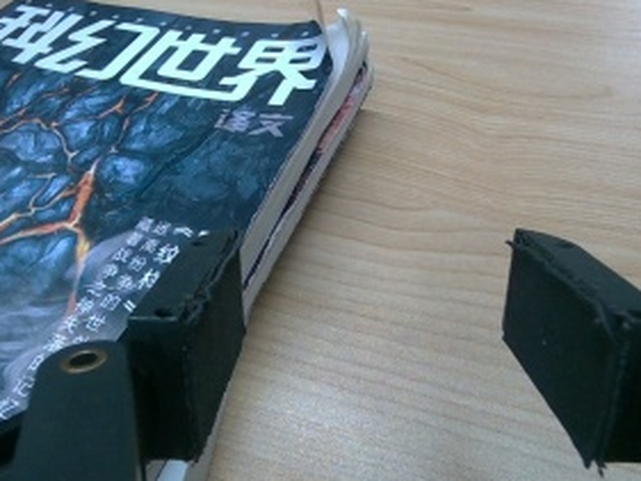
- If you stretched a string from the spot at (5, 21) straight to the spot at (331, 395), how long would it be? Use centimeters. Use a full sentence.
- The direct distance between the spot at (5, 21) and the spot at (331, 395) works out to 22.9 cm.
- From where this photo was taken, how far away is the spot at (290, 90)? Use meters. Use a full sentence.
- The estimated depth of the spot at (290, 90) from the camera is 0.174 m.
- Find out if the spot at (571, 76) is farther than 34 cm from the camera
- No
